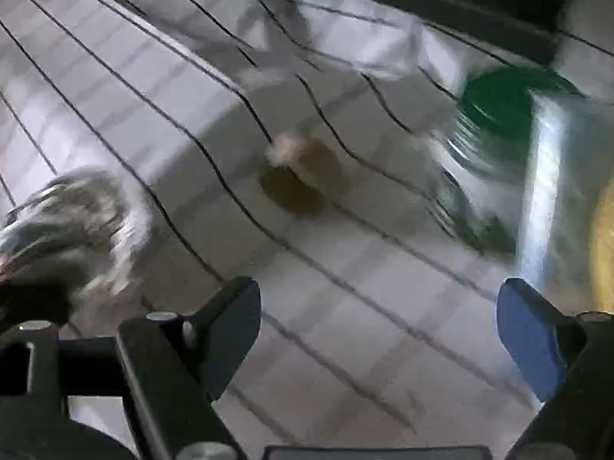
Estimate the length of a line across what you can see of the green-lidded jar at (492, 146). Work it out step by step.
Actual size ≈ 9.2 cm
Opposite edges: (455, 236), (527, 65)
Apparent size = √((527 − 455)² + (236 − 65)²) = 186 px
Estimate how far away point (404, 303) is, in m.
0.278
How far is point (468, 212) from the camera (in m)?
0.270
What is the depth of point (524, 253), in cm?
22.7
